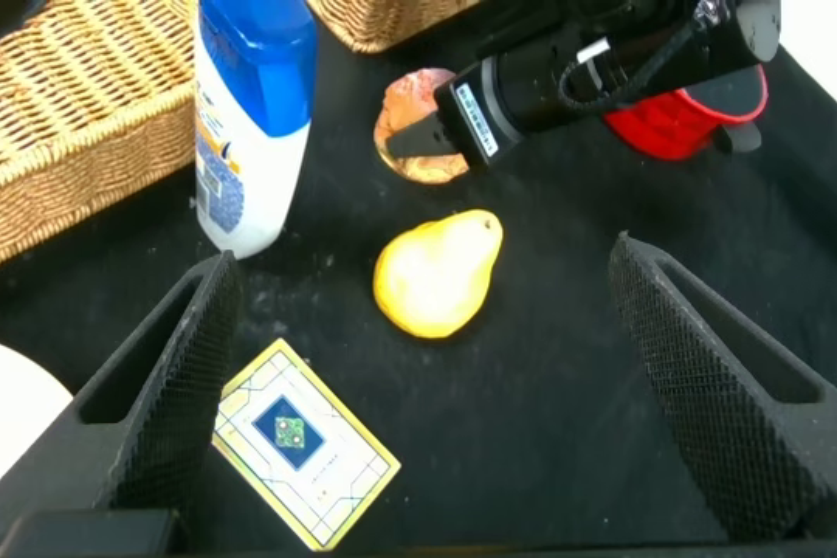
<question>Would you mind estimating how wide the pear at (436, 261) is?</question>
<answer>6.5 centimeters</answer>
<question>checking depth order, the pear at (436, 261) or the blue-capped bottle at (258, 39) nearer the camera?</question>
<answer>The blue-capped bottle</answer>
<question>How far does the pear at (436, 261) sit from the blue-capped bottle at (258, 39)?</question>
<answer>15.5 centimeters</answer>
